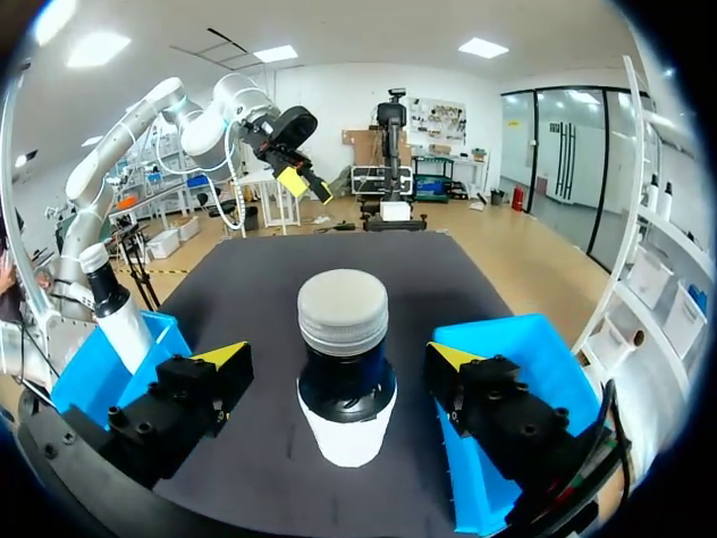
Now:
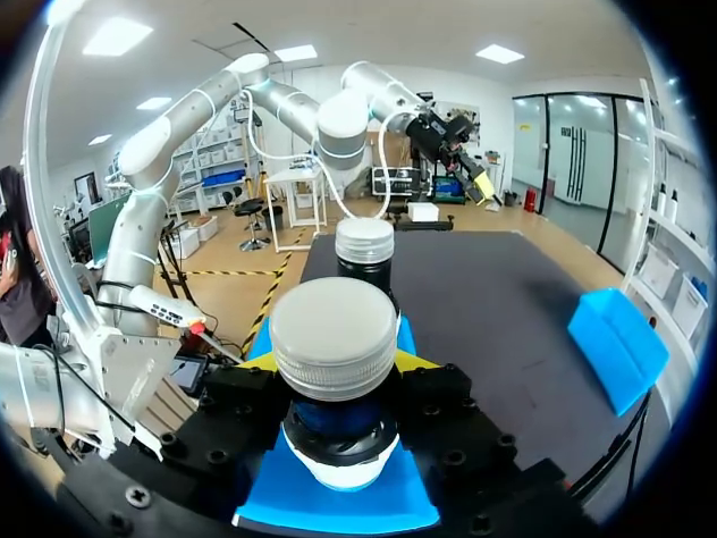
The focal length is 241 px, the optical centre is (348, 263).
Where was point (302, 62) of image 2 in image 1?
[283, 63]
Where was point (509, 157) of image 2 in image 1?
[497, 154]
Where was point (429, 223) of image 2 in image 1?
[401, 222]
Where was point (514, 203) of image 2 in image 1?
[501, 202]
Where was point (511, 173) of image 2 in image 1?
[499, 170]
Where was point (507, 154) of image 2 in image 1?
[494, 152]
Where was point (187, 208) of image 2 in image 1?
[173, 208]
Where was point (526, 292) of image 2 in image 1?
[395, 306]
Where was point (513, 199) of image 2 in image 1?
[500, 197]
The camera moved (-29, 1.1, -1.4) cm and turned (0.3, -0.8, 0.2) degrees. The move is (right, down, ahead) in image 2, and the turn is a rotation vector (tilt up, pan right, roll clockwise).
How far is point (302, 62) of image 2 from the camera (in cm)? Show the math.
Same point in image 1: (283, 63)
Lens distortion: too large to triangulate
Estimated depth ~ 299.9 cm
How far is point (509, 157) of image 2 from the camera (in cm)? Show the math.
Same point in image 1: (497, 154)
Lens distortion: too large to triangulate
Estimated depth ~ 390.8 cm
